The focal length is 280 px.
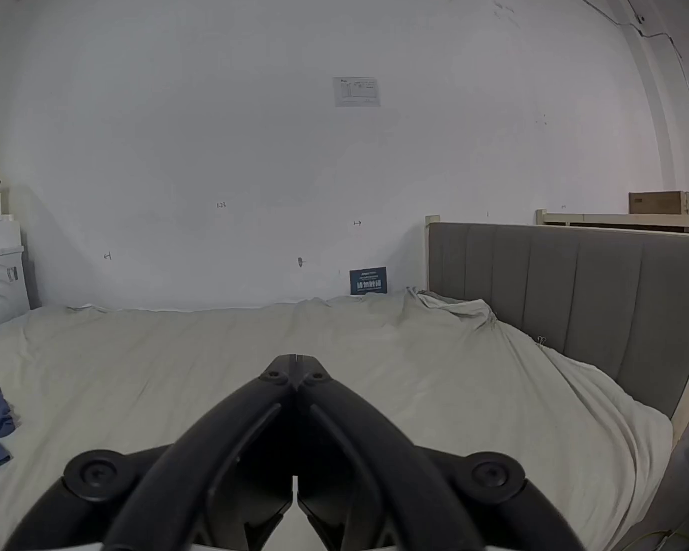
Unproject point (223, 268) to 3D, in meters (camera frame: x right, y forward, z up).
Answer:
(-0.538, 1.193, 0.024)

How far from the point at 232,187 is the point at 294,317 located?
63.3cm

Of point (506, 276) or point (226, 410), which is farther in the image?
point (506, 276)

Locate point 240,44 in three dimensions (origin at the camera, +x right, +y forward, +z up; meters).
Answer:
(-0.468, 0.992, 1.114)

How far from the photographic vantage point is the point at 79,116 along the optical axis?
86.8 centimetres

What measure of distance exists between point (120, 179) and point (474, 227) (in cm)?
154.0

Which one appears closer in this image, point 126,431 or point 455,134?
point 126,431

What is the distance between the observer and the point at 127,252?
108.2 centimetres

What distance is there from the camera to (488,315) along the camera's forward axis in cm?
76.8

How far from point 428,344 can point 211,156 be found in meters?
1.14

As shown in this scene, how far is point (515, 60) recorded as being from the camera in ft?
4.26

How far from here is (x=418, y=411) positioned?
49.3 centimetres

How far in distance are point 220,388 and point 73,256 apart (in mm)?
1256

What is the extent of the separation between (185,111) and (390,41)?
1118 millimetres

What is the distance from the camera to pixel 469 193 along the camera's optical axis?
1369 mm

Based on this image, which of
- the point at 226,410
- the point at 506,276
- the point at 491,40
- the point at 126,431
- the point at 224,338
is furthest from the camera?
the point at 491,40

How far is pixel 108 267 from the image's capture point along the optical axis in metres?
1.07

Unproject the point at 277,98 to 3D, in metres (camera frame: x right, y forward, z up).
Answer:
(-0.285, 1.094, 0.805)

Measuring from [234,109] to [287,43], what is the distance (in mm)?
447

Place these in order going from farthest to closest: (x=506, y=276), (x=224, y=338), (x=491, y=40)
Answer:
(x=491, y=40) > (x=224, y=338) > (x=506, y=276)

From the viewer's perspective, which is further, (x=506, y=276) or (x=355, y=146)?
(x=355, y=146)

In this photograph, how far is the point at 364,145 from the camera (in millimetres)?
1217

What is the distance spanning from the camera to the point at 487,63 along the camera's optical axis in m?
1.26
